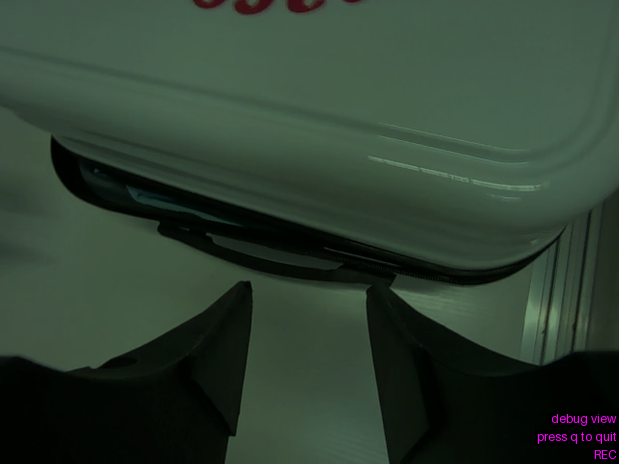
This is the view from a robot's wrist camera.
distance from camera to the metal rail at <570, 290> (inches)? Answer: The metal rail at <570, 290> appears at a camera distance of 13.8 in.
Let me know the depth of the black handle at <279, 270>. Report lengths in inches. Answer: The camera is separated from the black handle at <279, 270> by 12.6 in.
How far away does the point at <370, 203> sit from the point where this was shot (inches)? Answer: The estimated depth of the point at <370, 203> from the camera is 6.8 in.
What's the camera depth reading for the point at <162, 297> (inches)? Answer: The estimated depth of the point at <162, 297> from the camera is 16.2 in.
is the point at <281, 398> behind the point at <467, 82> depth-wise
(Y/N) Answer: Y
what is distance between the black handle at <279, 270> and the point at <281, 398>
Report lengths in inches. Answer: The actual distance between the black handle at <279, 270> and the point at <281, 398> is close to 5.6 in.
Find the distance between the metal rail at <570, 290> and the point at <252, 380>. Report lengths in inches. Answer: The real-world distance between the metal rail at <570, 290> and the point at <252, 380> is approximately 12.4 in.
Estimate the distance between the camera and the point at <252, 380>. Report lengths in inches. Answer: Along the camera's viewing axis, the point at <252, 380> is 15.0 in out.
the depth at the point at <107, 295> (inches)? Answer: The point at <107, 295> appears at a camera distance of 16.7 in.
